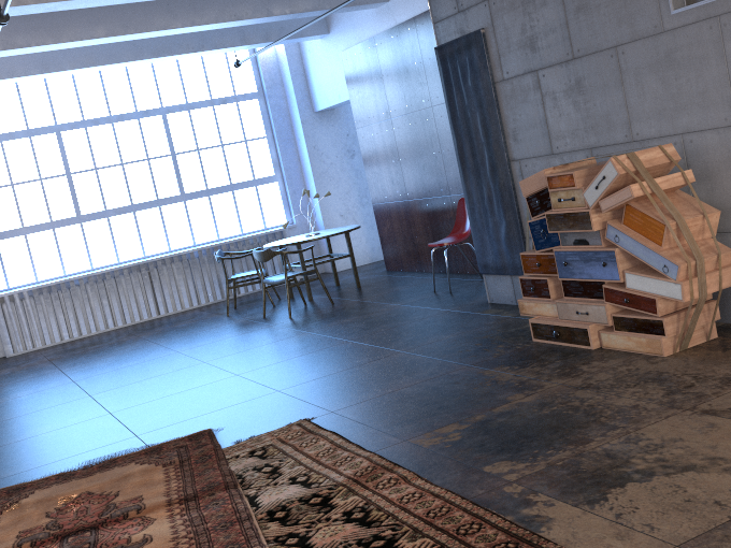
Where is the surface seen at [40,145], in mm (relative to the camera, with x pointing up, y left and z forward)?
(1811, 4568, 13666)

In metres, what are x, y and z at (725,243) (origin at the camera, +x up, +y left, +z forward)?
(0.21, -2.41, 6.26)

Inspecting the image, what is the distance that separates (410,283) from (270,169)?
4.16 metres

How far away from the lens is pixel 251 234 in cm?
1478

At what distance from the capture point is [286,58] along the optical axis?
14607 mm

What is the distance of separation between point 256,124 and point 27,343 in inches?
184

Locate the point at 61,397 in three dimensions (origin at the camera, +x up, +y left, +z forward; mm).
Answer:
(-1172, 2887, 9272)

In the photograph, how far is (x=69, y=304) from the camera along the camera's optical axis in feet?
44.4

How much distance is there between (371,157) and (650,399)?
336 inches

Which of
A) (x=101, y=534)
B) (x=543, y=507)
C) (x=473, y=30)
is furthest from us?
(x=473, y=30)

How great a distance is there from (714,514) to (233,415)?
4077mm

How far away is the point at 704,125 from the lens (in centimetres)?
617

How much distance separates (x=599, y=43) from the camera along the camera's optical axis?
6909 mm

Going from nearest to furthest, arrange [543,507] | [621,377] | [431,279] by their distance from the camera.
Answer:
[543,507], [621,377], [431,279]

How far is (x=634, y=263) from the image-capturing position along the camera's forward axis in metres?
6.21

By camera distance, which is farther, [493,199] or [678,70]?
[493,199]

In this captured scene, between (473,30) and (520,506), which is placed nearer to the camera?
(520,506)

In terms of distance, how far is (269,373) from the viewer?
820 cm

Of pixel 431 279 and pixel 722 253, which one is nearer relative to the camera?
pixel 722 253

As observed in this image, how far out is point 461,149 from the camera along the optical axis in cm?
896

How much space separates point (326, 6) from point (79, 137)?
4.54 metres

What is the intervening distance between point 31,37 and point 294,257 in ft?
18.9

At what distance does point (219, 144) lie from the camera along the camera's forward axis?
14.7m
